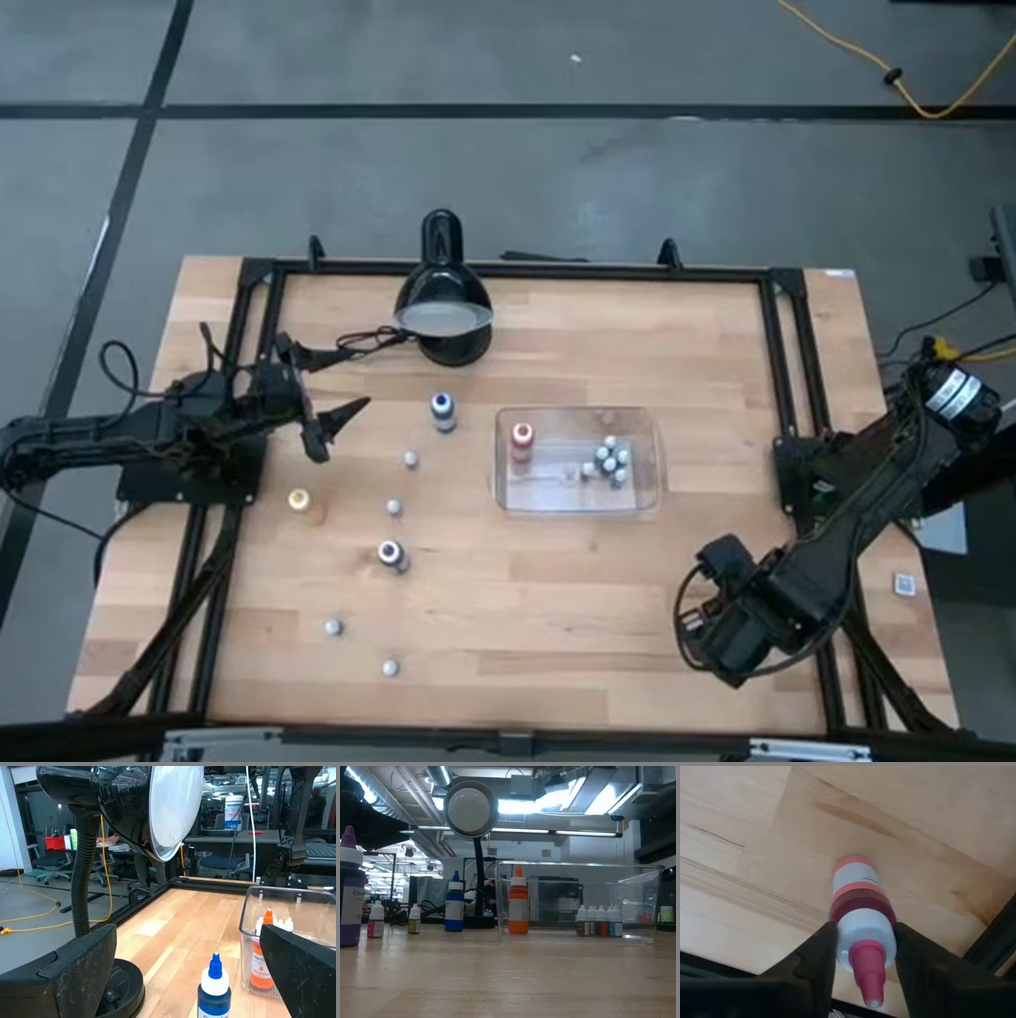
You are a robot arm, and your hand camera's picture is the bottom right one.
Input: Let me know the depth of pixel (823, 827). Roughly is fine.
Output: 17 cm
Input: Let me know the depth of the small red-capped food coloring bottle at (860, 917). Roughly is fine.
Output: 9 cm
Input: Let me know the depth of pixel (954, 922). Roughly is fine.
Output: 20 cm
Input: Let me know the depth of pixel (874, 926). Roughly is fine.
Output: 9 cm
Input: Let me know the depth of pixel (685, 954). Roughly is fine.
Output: 20 cm
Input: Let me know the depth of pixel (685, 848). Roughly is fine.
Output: 17 cm
